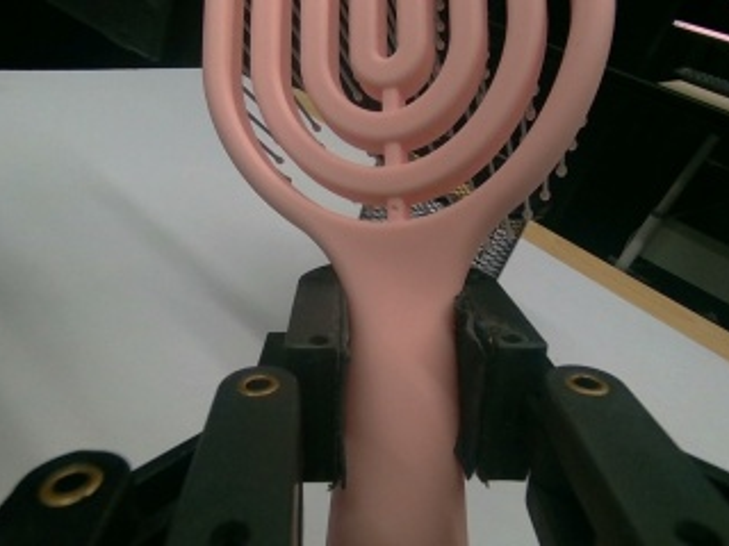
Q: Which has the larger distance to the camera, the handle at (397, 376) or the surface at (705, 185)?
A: surface at (705, 185)
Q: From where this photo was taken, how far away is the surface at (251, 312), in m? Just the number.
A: 0.261
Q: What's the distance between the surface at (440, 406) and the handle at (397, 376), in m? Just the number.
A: 0.008
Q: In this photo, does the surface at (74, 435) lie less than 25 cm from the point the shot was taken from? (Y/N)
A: Y
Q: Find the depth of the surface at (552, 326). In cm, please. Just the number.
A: 33.4
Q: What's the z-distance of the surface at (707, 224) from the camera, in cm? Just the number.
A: 152.5
